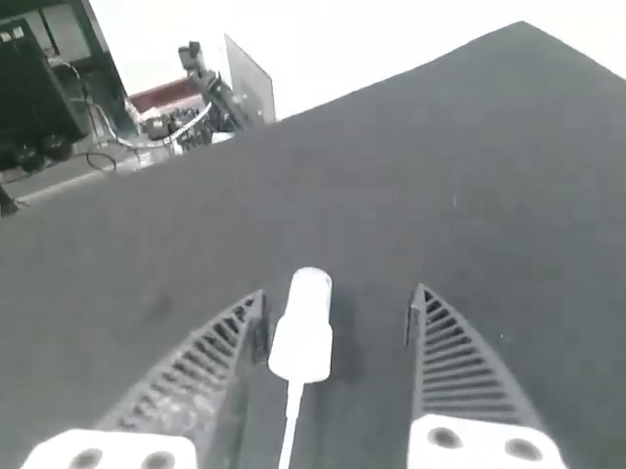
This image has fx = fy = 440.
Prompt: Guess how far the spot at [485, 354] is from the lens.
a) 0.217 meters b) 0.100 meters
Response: b

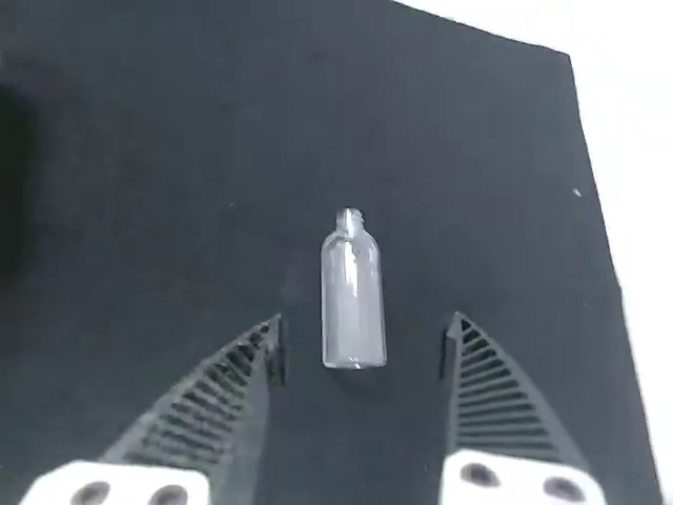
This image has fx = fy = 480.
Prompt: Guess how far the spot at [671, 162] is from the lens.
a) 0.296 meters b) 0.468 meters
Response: b

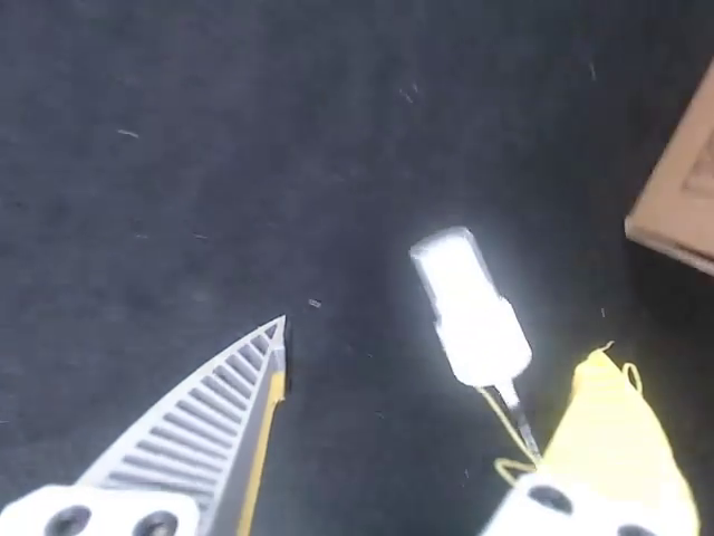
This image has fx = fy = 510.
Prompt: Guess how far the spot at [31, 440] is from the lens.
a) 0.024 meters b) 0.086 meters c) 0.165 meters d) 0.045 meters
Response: c

